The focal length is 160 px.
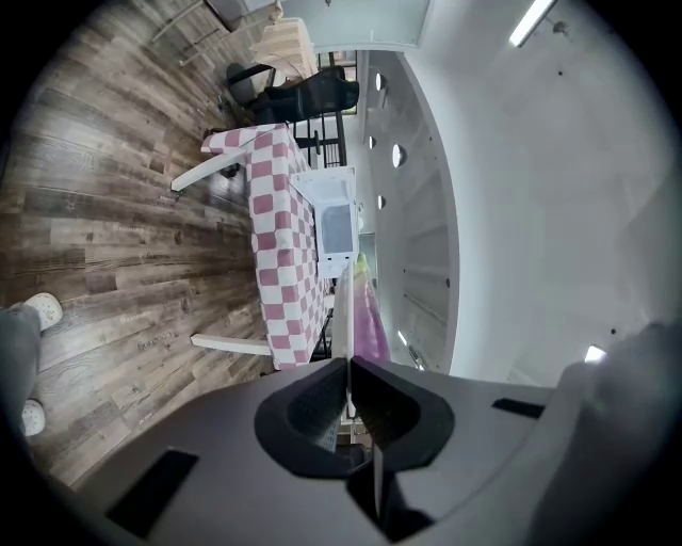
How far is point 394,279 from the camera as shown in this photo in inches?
233.72

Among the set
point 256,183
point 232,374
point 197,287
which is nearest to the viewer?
point 256,183

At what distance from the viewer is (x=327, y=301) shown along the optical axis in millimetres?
1156

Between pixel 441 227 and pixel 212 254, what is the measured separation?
4005 mm

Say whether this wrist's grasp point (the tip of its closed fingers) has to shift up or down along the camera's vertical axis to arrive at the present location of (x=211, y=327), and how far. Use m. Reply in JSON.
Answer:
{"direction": "down", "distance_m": 0.328}

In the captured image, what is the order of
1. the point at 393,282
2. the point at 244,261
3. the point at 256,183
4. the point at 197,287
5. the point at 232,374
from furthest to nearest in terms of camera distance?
the point at 393,282, the point at 244,261, the point at 232,374, the point at 197,287, the point at 256,183

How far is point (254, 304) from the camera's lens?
1.48 m

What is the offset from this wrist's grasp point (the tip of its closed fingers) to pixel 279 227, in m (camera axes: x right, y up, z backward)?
(-0.249, 0.230, -0.466)

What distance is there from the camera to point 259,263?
604 mm

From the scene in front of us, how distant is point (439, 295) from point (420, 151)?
3.79 m

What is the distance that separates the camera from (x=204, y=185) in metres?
0.87

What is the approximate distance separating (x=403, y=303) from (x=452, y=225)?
4767mm

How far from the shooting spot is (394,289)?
5.98 meters

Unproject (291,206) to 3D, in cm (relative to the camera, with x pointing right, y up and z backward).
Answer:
(-21.1, 27.7, -61.3)

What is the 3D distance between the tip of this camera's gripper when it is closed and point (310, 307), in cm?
70.7

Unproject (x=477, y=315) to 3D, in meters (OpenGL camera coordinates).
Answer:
(1.678, -0.513, -1.629)

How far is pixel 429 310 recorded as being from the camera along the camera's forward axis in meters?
3.88

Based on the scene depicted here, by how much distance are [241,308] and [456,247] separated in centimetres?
233.0

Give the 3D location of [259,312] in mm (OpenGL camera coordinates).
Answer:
(-879, -410, -1556)

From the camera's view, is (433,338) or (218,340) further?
(433,338)

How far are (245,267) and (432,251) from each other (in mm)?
4051

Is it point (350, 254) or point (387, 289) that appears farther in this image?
point (387, 289)

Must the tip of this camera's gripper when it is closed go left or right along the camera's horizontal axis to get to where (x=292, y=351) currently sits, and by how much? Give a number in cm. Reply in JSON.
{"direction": "left", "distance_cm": 22.6}

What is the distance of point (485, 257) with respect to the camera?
1.58 m

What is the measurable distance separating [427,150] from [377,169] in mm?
2418

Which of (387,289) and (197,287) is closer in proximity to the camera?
(197,287)

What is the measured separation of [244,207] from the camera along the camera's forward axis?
139.0cm
